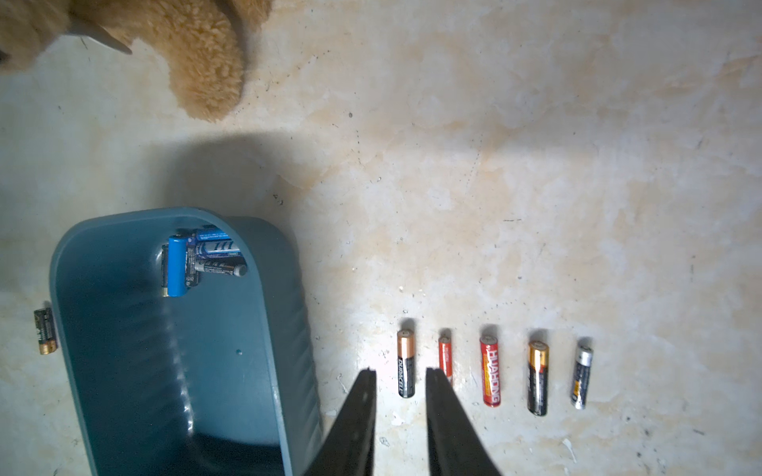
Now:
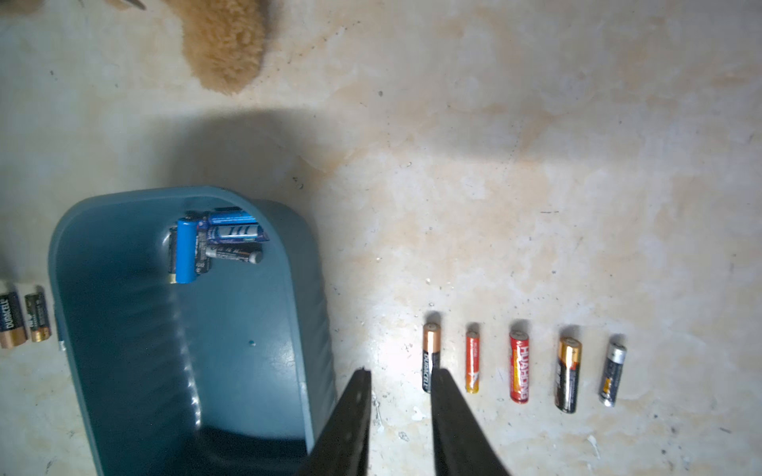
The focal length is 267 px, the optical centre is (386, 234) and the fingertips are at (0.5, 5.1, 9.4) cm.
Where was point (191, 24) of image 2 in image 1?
[174, 63]
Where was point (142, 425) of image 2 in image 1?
[136, 431]
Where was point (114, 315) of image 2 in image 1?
[111, 328]
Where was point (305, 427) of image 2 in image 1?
[280, 434]
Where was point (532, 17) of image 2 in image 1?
[485, 40]
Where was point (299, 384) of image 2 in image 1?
[271, 390]
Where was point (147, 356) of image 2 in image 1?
[142, 365]
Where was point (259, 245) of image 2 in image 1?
[243, 259]
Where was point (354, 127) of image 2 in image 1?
[327, 147]
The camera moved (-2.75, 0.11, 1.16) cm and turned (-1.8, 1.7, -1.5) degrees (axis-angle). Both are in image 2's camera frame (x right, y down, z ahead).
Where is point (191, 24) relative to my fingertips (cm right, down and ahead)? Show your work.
Match in image 1: (174, 63)
Lens distortion: small
With the camera's turn undone = (174, 63) rotated by (1.8, -1.7, 1.5) degrees = (161, 41)
Shift in x = 161 - 191 = -30 px
Pixels from centre = 161 - 386 = -225 px
Depth = (focal length * move right - pixels from centre * move ahead) / shift = (267 * (-2.75) - (-225) * 1.16) / (-30) = (-734.25 - (-261)) / (-30) = -473.25 / (-30) = 15.8 cm
Right of the camera ~ -11.7 cm
Down from the camera ~ -11.6 cm
Offset = (right, down, depth) - fingertips = (-11.7, -11.6, 15.8) - (0.5, 5.1, 9.4) = (-12.2, -16.7, 6.4) cm
Would the fingertips close on that exact spot? no
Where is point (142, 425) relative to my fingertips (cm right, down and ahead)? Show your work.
Match in image 1: (136, 431)
Lens distortion: small
With the camera's turn undone = (136, 431) rotated by (1.8, -1.7, 1.5) degrees = (121, 417)
Shift in x = 121 - 142 = -21 px
Pixels from centre = 121 - 386 = -265 px
Depth = (focal length * move right - pixels from centre * move ahead) / shift = (267 * (-2.75) - (-265) * 1.16) / (-21) = (-734.25 - (-307.4)) / (-21) = -426.85 / (-21) = 20.3 cm
Right of the camera ~ -18.6 cm
Down from the camera ~ 13.6 cm
Offset = (right, down, depth) - fingertips = (-18.6, 13.6, 20.3) - (0.5, 5.1, 9.4) = (-19.1, 8.5, 10.9) cm
Would the fingertips close on that exact spot? no
